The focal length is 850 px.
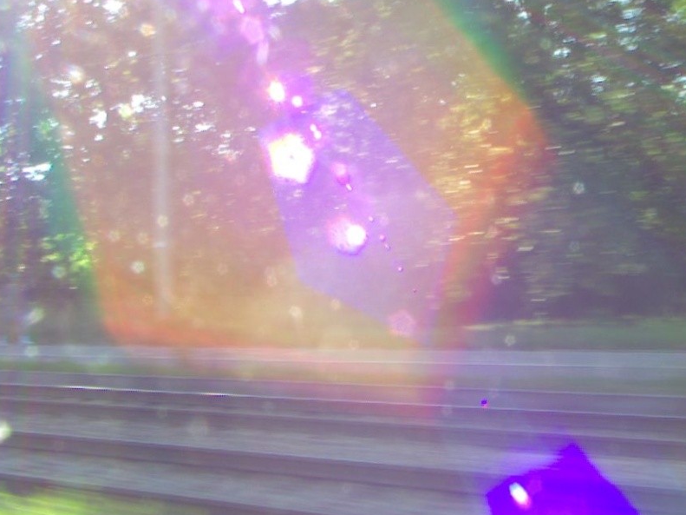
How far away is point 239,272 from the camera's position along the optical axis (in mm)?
41900

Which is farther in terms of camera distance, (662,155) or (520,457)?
(662,155)

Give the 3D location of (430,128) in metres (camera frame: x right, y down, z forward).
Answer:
(2.15, -2.99, 20.64)

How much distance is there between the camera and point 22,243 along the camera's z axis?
31.0m

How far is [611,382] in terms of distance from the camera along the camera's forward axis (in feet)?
32.6

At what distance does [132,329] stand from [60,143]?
42.4 feet

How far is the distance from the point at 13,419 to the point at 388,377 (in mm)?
4602

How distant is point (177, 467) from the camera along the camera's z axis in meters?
7.49

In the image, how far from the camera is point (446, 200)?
2366 cm

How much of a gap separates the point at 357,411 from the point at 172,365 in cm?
602

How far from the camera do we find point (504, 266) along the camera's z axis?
35.9 meters

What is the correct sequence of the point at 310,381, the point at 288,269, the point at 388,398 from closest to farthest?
the point at 388,398, the point at 310,381, the point at 288,269

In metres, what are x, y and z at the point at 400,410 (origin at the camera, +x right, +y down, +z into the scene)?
(0.67, 1.70, 9.76)

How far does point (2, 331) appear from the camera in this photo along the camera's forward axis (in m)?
21.7

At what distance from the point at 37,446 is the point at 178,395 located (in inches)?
127

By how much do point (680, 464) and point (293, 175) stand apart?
907 inches

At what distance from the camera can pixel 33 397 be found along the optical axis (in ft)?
43.3

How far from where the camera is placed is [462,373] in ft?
36.2

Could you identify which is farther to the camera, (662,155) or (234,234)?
(234,234)

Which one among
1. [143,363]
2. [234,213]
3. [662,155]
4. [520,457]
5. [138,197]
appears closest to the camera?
[520,457]

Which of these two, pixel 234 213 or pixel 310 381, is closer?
pixel 310 381

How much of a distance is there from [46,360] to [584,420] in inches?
466

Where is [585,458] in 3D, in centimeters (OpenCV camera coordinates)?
(204, 161, 691)
